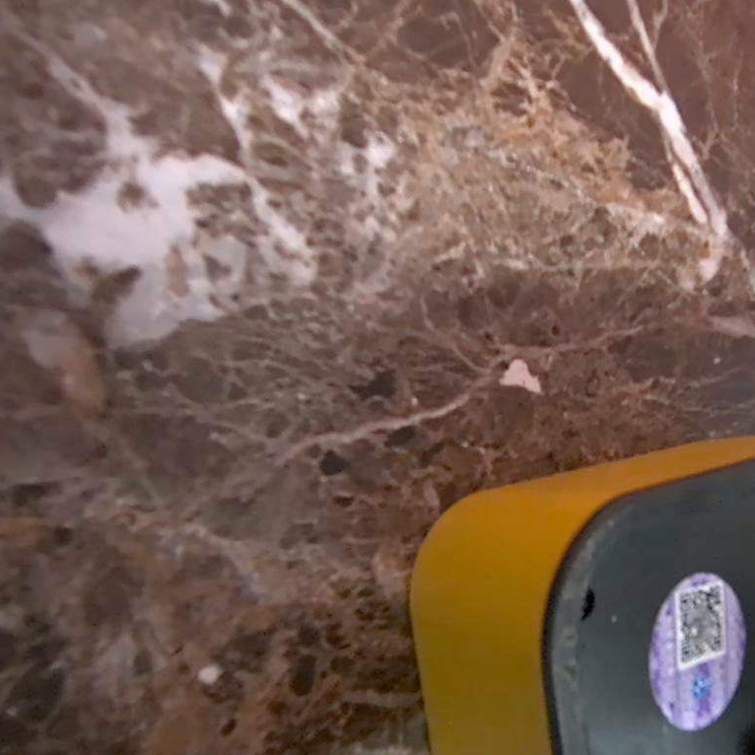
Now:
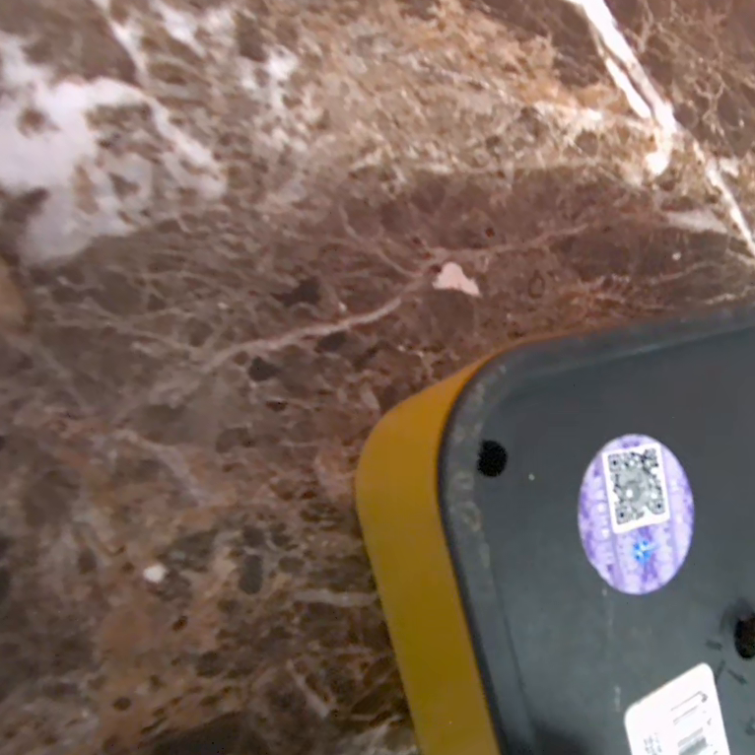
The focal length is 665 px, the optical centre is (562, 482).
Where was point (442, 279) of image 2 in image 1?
[508, 376]
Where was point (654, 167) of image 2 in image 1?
[706, 272]
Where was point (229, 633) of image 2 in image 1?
[276, 736]
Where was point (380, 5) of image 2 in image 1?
[477, 97]
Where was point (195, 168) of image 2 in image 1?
[288, 253]
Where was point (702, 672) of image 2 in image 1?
out of view
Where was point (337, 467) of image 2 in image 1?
[395, 565]
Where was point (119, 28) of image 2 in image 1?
[228, 103]
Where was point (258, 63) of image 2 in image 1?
[358, 149]
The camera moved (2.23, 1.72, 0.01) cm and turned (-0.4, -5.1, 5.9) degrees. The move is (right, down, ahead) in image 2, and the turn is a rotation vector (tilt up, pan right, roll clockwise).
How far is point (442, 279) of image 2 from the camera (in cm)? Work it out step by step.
Same point in image 1: (508, 376)
Lens distortion: small, but non-square pixels can throw off triangulation
Estimated depth ≈ 12.8 cm
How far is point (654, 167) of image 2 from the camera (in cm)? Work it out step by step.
Same point in image 1: (706, 272)
Lens distortion: small, but non-square pixels can throw off triangulation
Estimated depth ≈ 15.9 cm
